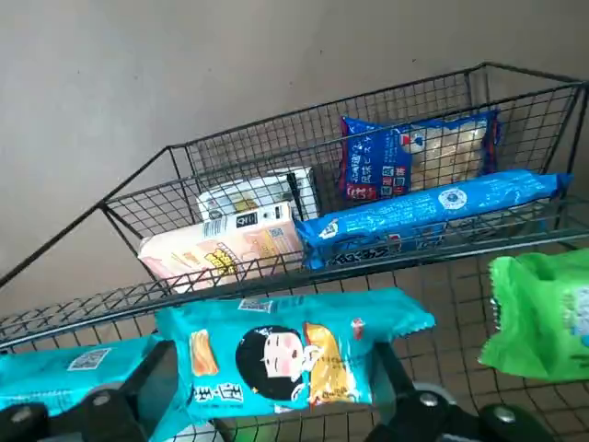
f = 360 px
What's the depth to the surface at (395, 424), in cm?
From the viewpoint of this photo, the surface at (395, 424) is 8.2 centimeters away.
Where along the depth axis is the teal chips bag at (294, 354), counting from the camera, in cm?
From the viewpoint of this photo, the teal chips bag at (294, 354) is 14.3 centimeters away.
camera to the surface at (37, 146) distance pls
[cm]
The depth of the surface at (37, 146) is 55.3 centimeters.
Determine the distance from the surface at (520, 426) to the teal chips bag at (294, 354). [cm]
A straight line from the surface at (520, 426) to the teal chips bag at (294, 354) would be 7.9 centimeters long.
